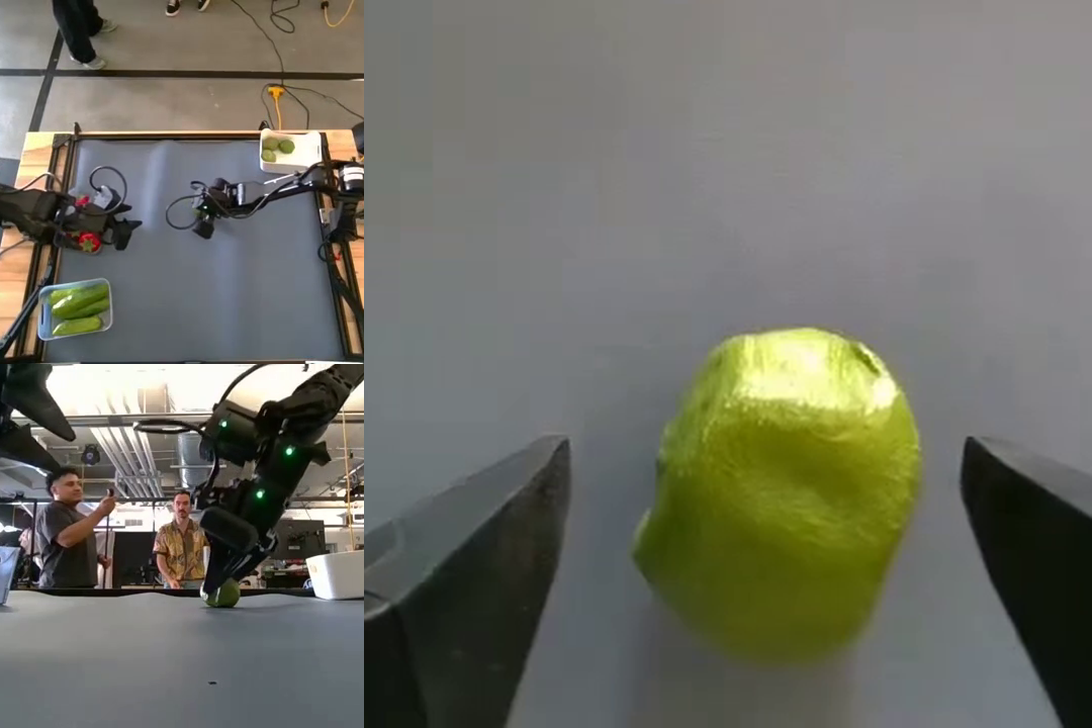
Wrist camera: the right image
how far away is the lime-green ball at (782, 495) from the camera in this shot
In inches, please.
3.8
